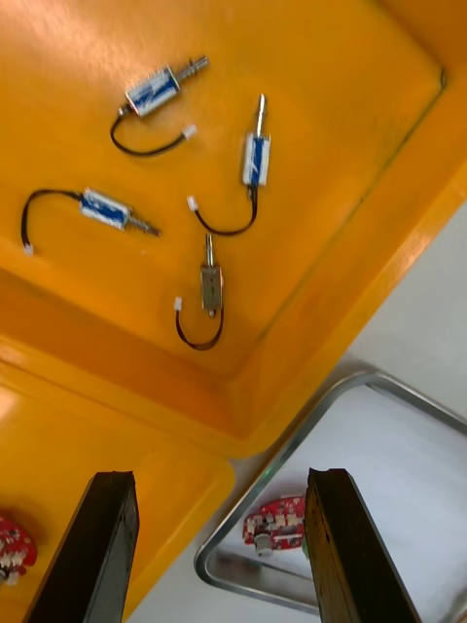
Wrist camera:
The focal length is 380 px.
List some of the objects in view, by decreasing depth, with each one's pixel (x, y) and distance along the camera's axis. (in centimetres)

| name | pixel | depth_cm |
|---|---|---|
| silver metal tray | [405, 452] | 36.5 |
| red circuit board | [281, 519] | 35.2 |
| small metal solenoid | [211, 276] | 26.2 |
| small metal solenoid | [98, 206] | 23.7 |
| small metal solenoid | [258, 145] | 23.5 |
| small metal solenoid | [161, 86] | 21.7 |

